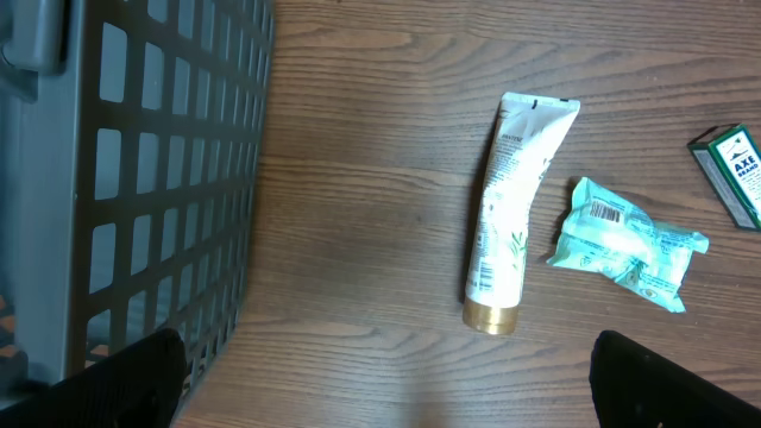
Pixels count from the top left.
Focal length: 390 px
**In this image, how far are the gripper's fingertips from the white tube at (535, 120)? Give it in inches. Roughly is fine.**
The distance from the fingertips to the white tube is 11 inches.

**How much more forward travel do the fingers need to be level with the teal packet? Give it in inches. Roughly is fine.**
The axial distance from the jaws to the teal packet is 8 inches.

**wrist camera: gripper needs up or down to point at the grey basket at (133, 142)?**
To point straight at the grey basket, the robot's hand shifts in its camera picture up.

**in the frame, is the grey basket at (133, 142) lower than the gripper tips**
No.

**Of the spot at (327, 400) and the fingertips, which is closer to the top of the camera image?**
The fingertips are closer to the top edge than the spot at (327, 400).

